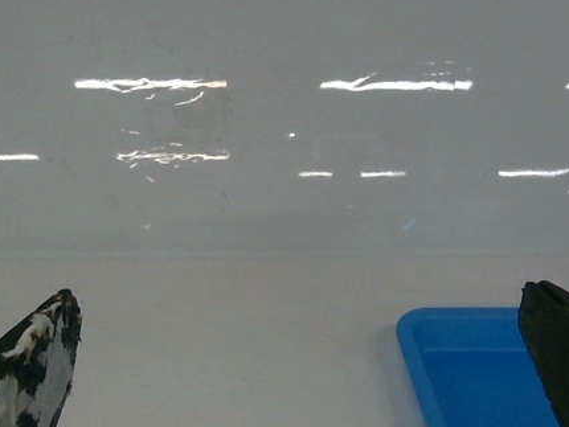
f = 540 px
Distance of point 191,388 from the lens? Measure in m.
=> 0.437 metres
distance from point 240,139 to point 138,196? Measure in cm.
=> 13.3 centimetres
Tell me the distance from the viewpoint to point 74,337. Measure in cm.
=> 9.6 centimetres
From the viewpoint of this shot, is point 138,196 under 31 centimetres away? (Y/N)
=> N
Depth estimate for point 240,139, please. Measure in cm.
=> 59.6 centimetres
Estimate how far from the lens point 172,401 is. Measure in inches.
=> 16.8 inches
